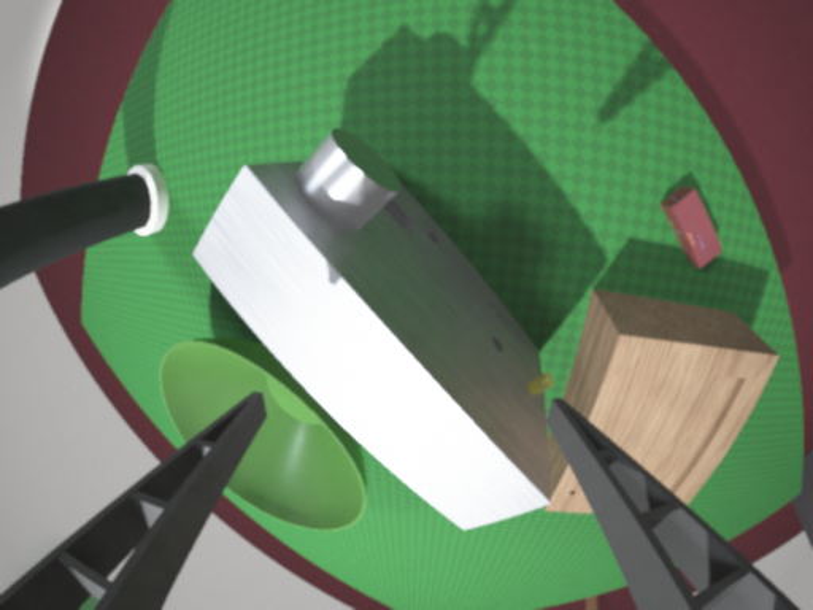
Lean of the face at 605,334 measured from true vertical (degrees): 0
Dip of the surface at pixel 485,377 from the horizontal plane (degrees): 90
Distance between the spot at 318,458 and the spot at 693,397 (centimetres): 38
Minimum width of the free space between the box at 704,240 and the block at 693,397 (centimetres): 4
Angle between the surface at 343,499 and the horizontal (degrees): 61
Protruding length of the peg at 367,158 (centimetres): 3
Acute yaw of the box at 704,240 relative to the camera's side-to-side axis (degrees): 47
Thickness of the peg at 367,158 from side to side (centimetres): 4
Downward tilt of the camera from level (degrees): 62
